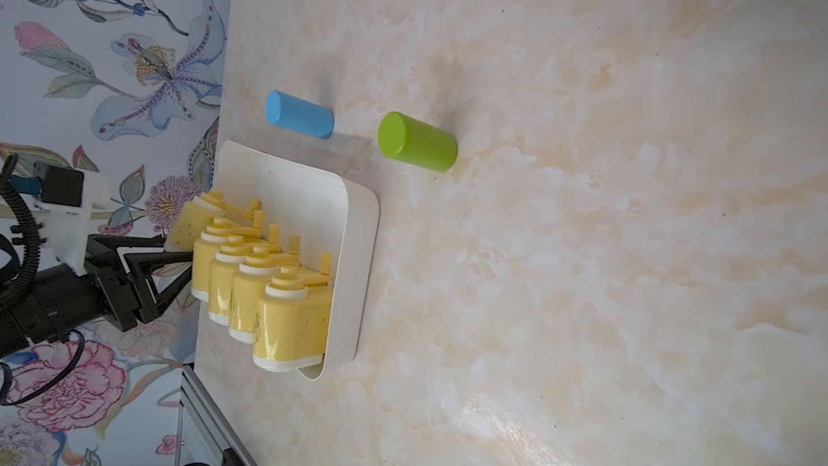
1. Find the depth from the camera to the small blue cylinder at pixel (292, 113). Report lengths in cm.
36 cm.
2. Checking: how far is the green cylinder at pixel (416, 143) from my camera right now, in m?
0.26 m.
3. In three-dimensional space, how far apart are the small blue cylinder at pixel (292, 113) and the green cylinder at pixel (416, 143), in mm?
170 mm.
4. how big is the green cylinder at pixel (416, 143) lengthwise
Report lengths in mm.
60 mm.
